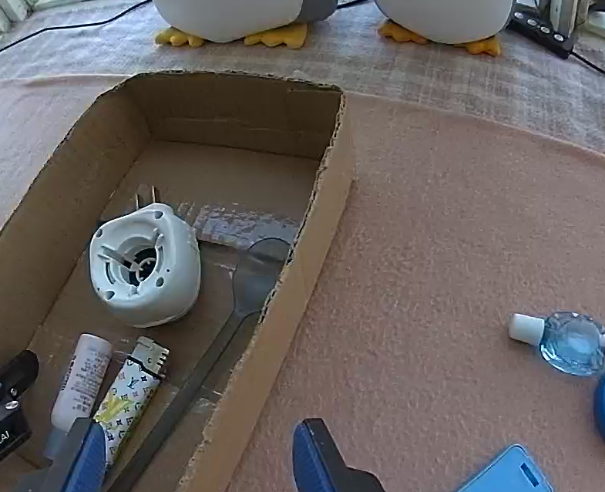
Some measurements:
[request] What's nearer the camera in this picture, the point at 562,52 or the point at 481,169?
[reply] The point at 481,169.
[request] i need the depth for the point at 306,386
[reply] 230 millimetres.
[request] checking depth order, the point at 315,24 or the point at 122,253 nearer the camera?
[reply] The point at 122,253.
